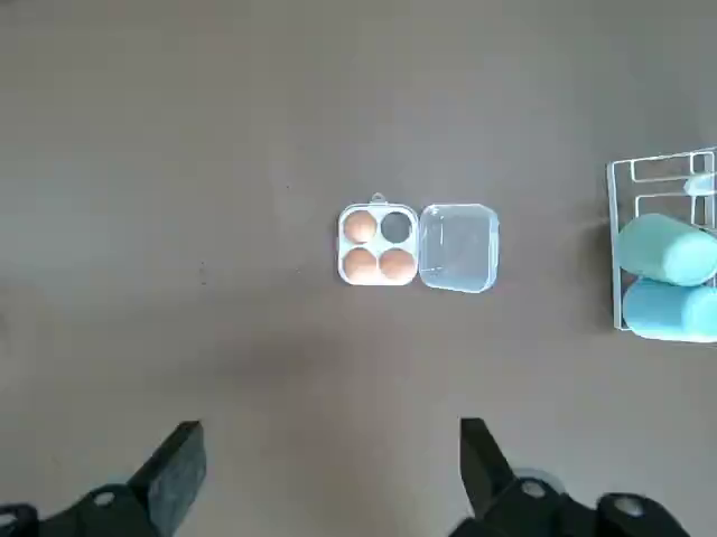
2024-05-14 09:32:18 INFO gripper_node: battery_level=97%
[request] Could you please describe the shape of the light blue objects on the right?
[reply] Roughly cylindrical, like cups
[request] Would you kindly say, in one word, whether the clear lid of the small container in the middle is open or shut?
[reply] Open
[request] From this photo, how wide is the egg at (x=360, y=226) (cm)? Just the number.
[reply] 3.9
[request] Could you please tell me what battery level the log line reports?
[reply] 97%
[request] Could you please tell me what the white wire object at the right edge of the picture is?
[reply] A wire rack
